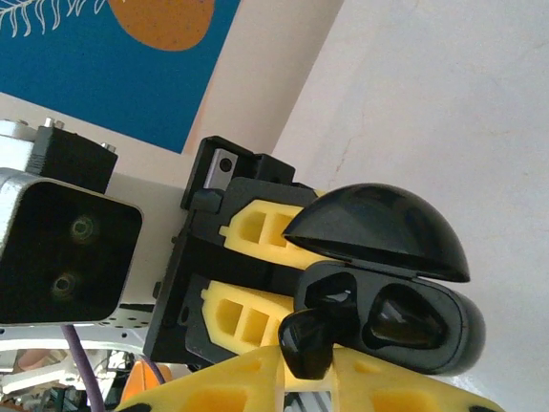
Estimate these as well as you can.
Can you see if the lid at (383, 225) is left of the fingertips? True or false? False
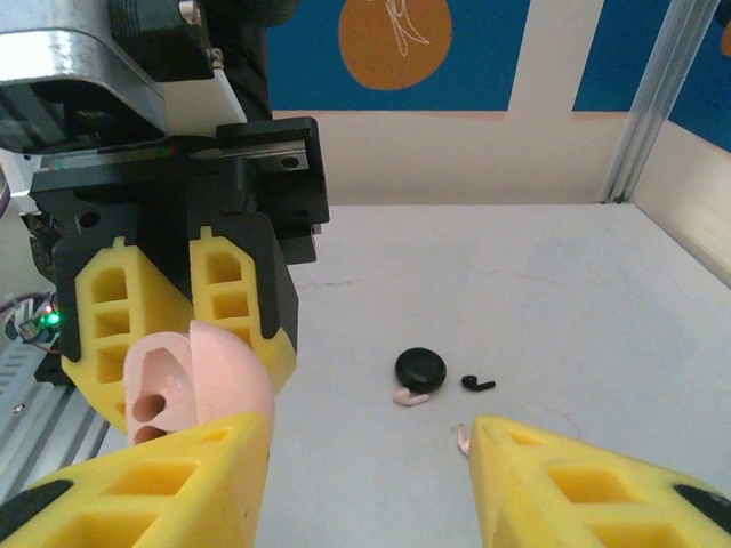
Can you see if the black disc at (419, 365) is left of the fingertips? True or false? False
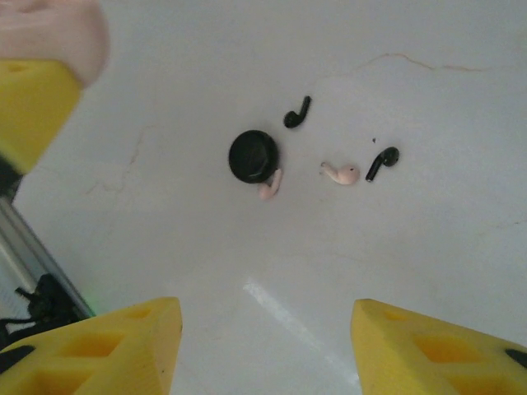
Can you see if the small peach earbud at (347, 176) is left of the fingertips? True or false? False
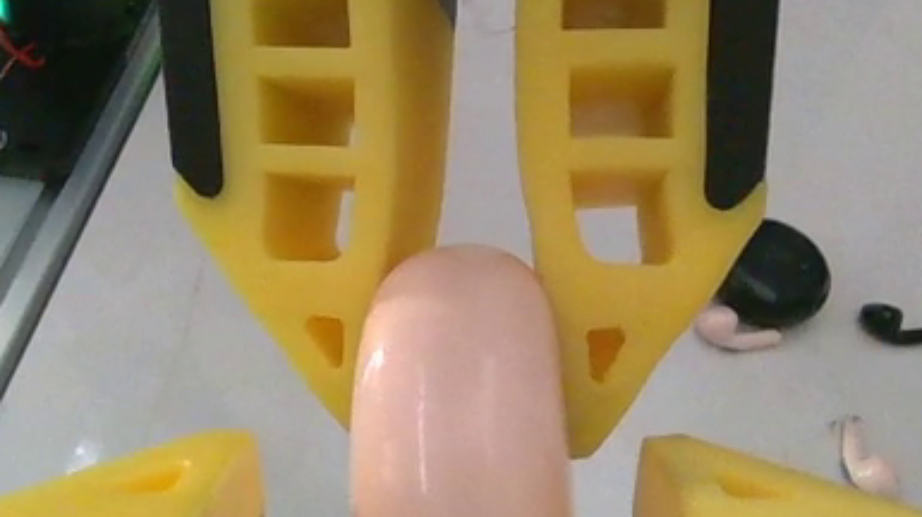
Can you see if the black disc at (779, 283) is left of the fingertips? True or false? False
